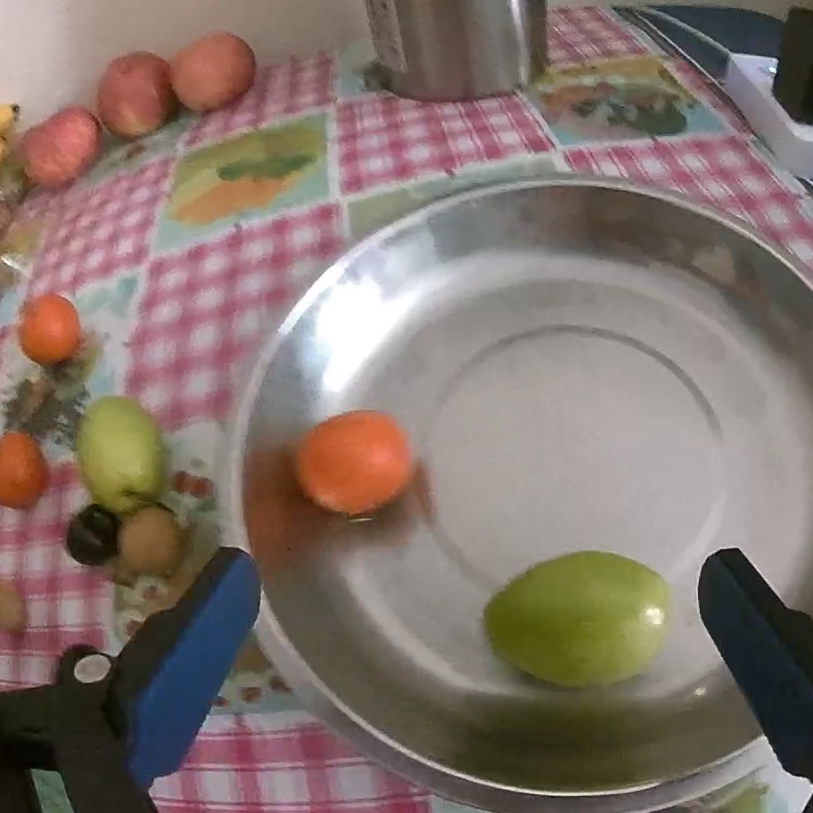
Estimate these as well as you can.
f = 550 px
What's the distance to the steel plate @ x=599, y=364 from the camera position? Answer in a sentence. Its depth is about 213 mm.
what's the real distance the orange @ x=351, y=461 to the steel plate @ x=599, y=364
Answer in a sentence. That's roughly 105 mm.
Can I get the width of the orange @ x=351, y=461? Tell me briefly. About 38 mm across.
